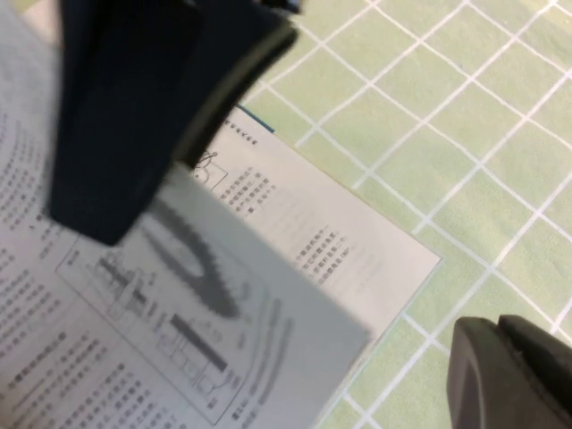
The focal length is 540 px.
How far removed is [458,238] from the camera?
29.4 centimetres

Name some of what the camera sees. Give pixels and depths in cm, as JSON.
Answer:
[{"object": "lifted page", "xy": [171, 349], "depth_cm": 25.1}]

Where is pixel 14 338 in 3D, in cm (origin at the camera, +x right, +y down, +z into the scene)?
(-12.2, 5.3, 24.9)

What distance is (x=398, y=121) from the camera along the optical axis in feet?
1.07

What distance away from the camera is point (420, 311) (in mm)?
266

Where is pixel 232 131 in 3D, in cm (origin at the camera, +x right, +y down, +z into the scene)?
(-2.9, -5.2, 30.9)

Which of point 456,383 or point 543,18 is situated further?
point 543,18

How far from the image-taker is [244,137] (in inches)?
12.11

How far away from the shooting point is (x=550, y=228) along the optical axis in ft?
0.98

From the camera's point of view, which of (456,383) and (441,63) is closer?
(456,383)

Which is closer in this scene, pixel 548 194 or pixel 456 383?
pixel 456 383

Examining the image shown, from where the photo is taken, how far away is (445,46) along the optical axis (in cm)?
35.9

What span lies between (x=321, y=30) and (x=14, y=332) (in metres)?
0.26

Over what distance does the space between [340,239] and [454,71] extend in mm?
150

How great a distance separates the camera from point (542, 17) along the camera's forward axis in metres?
0.38

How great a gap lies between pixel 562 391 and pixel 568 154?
0.915 ft

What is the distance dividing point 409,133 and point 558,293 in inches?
4.70

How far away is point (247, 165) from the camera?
11.75 inches
